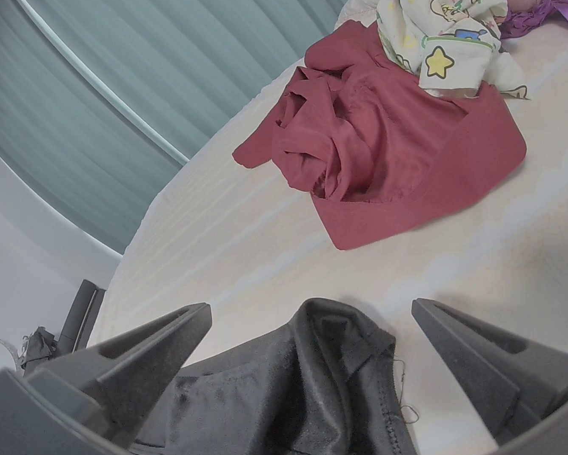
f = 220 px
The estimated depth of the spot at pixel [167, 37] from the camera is 38.3 inches.
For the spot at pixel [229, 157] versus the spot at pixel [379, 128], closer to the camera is the spot at pixel [379, 128].
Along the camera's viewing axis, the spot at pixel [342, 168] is 5.8 inches out.
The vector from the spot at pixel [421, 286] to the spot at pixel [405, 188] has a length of 3.0 inches.
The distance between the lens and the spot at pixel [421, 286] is 4.4 inches.
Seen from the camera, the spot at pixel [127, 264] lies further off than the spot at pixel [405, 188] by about 28.1 inches.
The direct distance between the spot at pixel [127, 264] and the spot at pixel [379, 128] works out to 42.1 inches.
